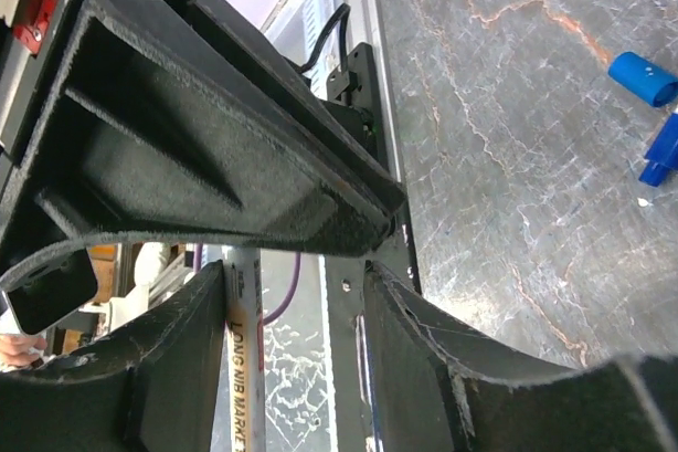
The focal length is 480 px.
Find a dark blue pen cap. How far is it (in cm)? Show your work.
Pixel: (656, 86)
Opposite edges: (614, 61), (674, 97)
Size in pixels = √((674 - 614)² + (97 - 61)²) = 70 px
True size ≈ 3.3 cm
Depth = focal length · true size / size in pixels = 480 · 3.3 / 70 = 22.6 cm
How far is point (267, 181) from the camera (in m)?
0.11
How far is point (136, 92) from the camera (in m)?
0.12
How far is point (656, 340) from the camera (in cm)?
22.1
